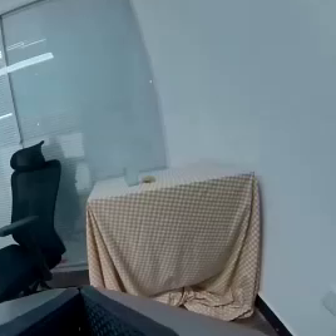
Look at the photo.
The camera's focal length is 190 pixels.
Q: Which one is deeper in the image, pixel (97, 160) or the table at (180, 233)?
A: Looks like pixel (97, 160).
Q: Which one is deeper in the image, pixel (117, 261) or pixel (77, 165)?
A: Looks like pixel (77, 165).
Q: Which one is deeper in the image, pixel (132, 31) or pixel (1, 132)?
A: Looks like pixel (132, 31).
